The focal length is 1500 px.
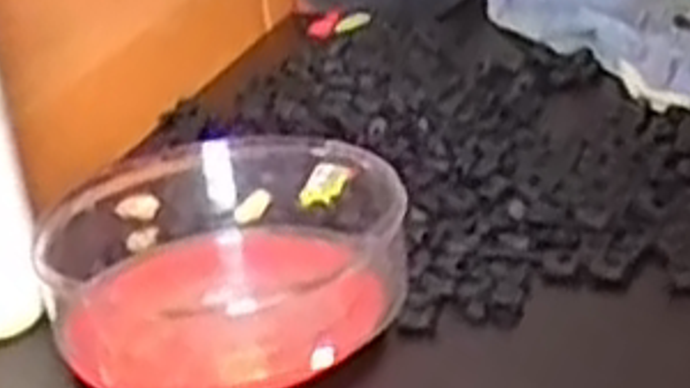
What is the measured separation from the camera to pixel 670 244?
2.850ft

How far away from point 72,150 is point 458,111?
1.704 feet

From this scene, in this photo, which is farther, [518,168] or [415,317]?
[518,168]

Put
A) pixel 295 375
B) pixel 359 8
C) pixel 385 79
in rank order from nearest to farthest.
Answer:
1. pixel 295 375
2. pixel 385 79
3. pixel 359 8

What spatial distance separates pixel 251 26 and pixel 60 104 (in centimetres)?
19.8

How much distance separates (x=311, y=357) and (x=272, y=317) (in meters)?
0.092

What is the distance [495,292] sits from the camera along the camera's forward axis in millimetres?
844

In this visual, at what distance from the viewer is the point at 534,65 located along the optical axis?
1.121 metres

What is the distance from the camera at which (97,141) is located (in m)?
1.422

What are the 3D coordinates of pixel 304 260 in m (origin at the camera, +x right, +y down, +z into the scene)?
(-0.024, 0.039, 0.878)

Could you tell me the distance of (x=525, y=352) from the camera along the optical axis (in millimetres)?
791

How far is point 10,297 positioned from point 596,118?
44.2 centimetres

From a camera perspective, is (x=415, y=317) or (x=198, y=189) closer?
(x=415, y=317)

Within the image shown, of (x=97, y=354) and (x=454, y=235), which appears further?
(x=454, y=235)

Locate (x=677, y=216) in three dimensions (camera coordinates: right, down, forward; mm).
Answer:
(195, 13, 882)

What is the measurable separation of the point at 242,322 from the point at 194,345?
0.038m

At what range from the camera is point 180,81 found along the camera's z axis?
55.08 inches

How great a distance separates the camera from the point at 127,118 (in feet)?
4.691

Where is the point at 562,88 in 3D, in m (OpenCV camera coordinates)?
(0.159, -0.077, 1.093)

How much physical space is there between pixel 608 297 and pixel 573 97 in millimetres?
274

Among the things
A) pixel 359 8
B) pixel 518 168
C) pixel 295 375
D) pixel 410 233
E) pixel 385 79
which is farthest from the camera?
pixel 359 8

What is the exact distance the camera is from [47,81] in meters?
1.374

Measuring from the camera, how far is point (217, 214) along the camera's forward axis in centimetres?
91.0
